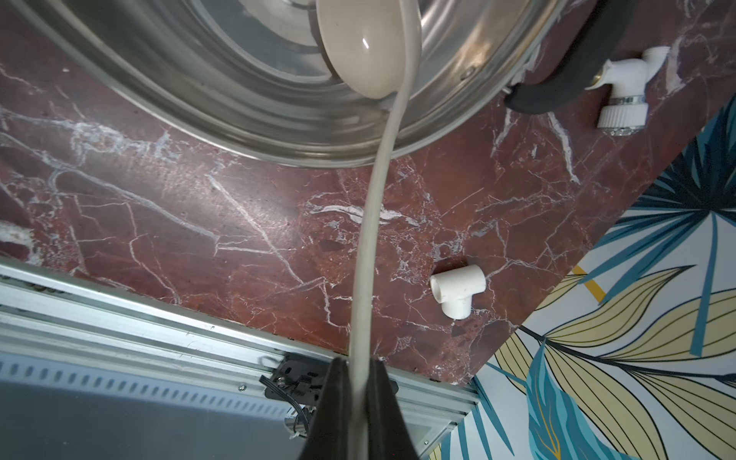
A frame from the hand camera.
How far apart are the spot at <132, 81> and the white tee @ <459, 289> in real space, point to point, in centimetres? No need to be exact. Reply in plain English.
The white tee @ <459, 289> lies at a distance from the spot at <132, 81> of about 33 cm.
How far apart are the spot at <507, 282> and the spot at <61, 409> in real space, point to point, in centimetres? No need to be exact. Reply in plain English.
The spot at <61, 409> lies at a distance from the spot at <507, 282> of about 58 cm.
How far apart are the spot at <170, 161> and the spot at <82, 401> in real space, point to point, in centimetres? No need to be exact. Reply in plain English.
The spot at <82, 401> lies at a distance from the spot at <170, 161> of about 29 cm.
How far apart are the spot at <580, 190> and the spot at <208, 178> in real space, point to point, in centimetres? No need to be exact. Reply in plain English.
The spot at <208, 178> lies at a distance from the spot at <580, 190> of about 46 cm.
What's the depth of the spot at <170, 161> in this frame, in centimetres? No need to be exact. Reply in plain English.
The distance between the lens and the spot at <170, 161> is 22 cm.
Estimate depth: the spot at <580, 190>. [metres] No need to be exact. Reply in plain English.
The distance between the lens and the spot at <580, 190> is 0.35 m.
